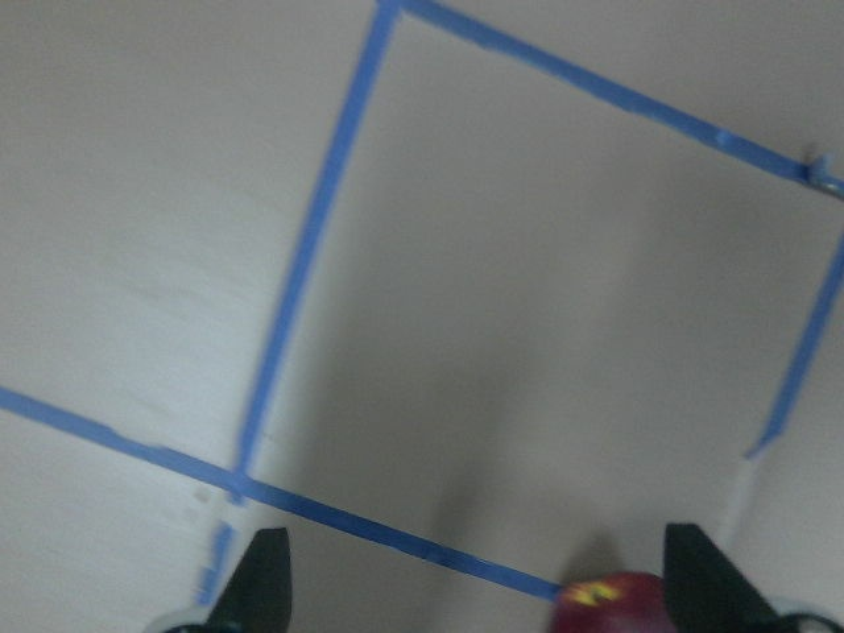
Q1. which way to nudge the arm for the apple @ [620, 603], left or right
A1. right

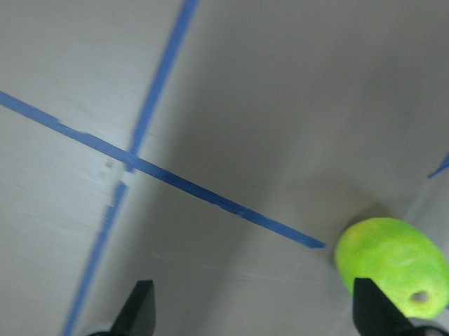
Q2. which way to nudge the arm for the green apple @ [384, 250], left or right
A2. right

